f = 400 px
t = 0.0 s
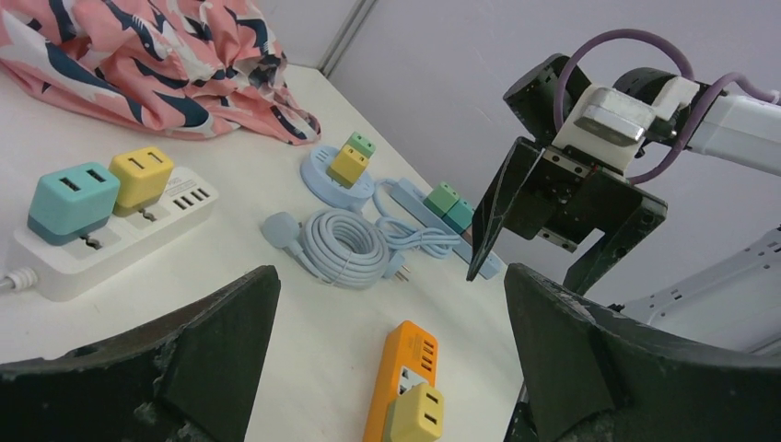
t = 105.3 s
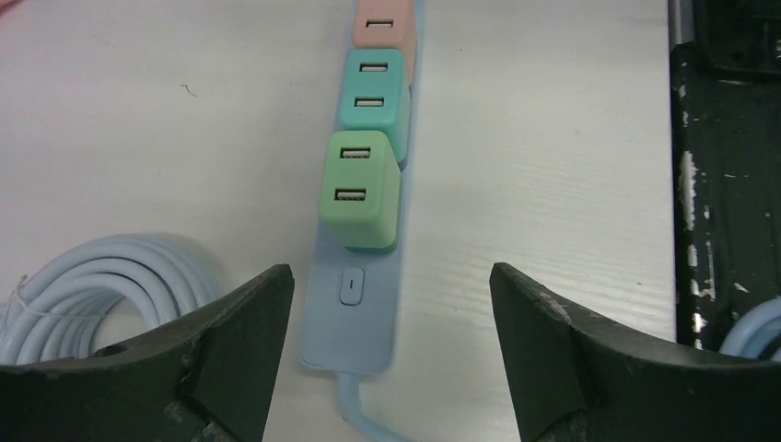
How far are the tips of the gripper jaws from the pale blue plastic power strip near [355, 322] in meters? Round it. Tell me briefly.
Something like 0.04 m.

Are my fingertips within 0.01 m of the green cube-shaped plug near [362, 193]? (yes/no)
No

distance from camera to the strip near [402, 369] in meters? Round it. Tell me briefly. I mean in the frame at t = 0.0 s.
0.38 m from the camera.

